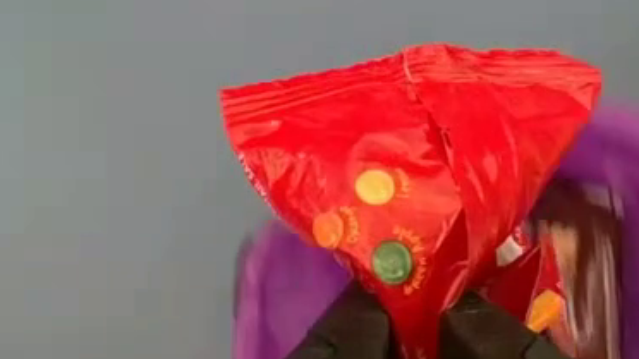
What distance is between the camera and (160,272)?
0.318 m

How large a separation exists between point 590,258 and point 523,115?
0.390 feet

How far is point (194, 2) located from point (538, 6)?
0.182m

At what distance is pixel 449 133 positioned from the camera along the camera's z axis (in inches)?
3.68

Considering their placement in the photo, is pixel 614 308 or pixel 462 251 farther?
pixel 614 308

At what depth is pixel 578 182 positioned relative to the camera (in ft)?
0.635

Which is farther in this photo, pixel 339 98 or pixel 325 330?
pixel 339 98

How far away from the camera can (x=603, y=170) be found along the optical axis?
175 millimetres

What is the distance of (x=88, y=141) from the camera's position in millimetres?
325

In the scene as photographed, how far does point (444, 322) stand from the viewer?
0.081 metres

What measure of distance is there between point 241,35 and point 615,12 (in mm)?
192

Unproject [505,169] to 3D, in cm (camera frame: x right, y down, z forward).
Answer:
(3.1, -0.2, 9.1)

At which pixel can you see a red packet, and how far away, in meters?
[414,169], 0.091 meters

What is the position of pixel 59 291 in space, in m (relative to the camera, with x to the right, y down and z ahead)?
(-0.151, 0.065, 0.332)

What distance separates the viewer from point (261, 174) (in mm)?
99

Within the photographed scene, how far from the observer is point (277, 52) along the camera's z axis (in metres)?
0.300

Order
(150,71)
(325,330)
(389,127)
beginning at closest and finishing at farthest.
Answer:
(325,330) → (389,127) → (150,71)
